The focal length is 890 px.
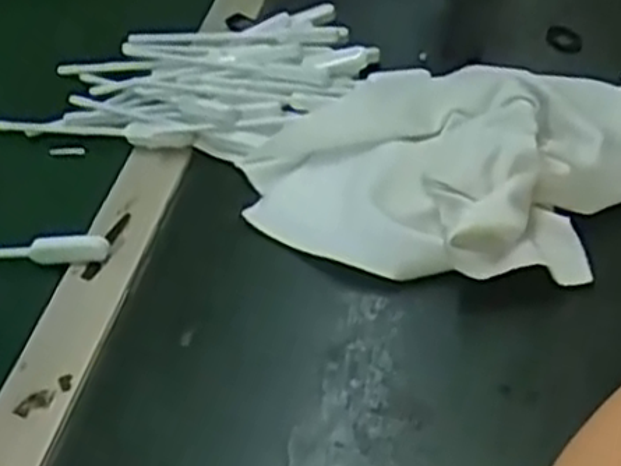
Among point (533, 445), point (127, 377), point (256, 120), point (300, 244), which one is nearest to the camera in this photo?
point (533, 445)

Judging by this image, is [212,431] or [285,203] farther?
[285,203]

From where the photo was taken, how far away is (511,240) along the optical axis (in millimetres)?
479

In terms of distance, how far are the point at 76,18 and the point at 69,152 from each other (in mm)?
163

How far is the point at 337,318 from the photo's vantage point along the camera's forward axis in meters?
0.489

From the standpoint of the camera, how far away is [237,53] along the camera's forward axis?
0.637 metres

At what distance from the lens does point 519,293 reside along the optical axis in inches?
18.59

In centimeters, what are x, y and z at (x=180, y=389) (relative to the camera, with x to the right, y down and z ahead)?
(-6.5, 8.1, 46.3)

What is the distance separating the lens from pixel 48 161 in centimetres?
62.4

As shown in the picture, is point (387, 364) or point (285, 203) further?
point (285, 203)

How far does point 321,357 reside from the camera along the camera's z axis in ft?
1.554

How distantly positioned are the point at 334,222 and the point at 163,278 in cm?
10.3

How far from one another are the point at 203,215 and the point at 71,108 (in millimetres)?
136

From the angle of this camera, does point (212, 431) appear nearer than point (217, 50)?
Yes

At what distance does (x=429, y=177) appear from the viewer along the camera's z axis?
1.744ft

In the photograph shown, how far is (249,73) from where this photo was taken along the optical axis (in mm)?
622

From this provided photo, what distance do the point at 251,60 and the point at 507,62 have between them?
0.178m

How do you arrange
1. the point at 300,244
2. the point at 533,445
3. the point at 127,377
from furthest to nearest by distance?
the point at 300,244 → the point at 127,377 → the point at 533,445

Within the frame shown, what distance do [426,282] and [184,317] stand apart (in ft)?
0.443

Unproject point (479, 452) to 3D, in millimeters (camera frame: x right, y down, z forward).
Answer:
(81, 106, 418)

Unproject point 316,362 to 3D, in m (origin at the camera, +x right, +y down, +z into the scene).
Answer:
(0.003, 0.069, 0.472)

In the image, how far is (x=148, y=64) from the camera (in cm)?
64.0

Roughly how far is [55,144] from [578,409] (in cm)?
39.2
